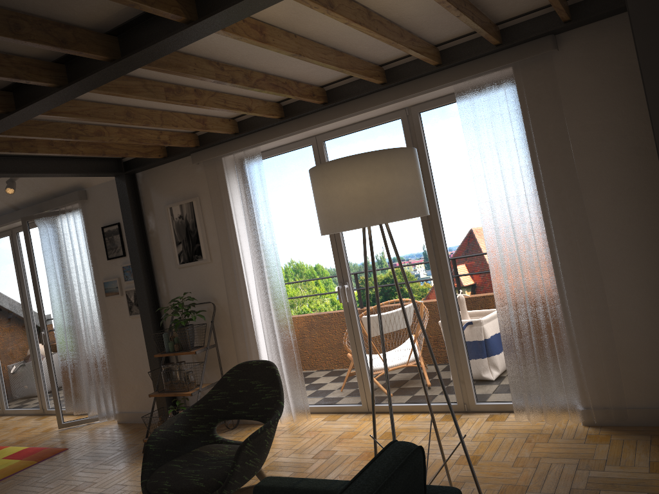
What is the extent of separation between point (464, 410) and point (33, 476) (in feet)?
11.3

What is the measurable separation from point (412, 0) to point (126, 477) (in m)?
3.73

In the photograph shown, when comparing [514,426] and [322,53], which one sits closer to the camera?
[322,53]

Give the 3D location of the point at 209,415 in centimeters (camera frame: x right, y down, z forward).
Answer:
(-66, 107, 316)

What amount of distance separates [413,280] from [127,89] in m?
2.38

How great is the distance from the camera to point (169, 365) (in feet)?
15.6

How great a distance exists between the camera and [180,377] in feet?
15.4

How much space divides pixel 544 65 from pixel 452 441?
2406 mm

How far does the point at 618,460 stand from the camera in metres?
2.97

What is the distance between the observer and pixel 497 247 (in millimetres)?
3670

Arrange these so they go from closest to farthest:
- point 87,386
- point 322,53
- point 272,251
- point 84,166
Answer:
point 322,53, point 272,251, point 84,166, point 87,386

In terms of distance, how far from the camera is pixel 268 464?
386 cm

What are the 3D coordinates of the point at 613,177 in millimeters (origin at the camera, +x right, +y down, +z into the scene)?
(1652, -261, 3315)

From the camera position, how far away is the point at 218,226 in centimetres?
481

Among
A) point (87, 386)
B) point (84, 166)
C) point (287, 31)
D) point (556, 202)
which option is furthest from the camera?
point (87, 386)

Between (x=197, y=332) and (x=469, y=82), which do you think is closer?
(x=469, y=82)

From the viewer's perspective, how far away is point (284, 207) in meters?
4.79

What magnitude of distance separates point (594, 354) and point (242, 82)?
8.64ft

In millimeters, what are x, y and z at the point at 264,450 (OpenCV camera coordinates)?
(-310, 1083, 2709)

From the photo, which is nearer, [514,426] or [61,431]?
[514,426]

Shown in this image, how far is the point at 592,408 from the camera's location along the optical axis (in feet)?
11.1

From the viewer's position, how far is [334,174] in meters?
2.20

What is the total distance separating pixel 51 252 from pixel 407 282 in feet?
15.8
